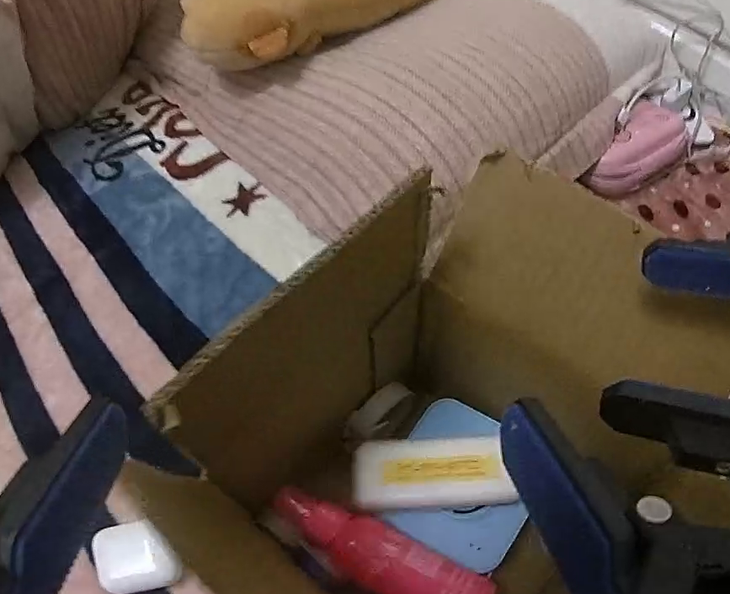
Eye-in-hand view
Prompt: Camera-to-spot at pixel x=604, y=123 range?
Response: 15.4 inches

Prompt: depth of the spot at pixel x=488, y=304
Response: 9.0 inches

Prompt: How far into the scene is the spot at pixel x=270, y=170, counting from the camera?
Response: 16.4 inches

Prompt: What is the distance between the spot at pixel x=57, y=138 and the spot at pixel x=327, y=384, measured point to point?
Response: 19.6 inches

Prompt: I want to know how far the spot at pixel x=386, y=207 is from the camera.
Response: 7.0 inches

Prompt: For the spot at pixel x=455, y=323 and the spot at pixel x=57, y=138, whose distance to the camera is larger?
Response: The spot at pixel x=57, y=138

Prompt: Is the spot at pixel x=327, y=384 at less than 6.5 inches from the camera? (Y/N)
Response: N

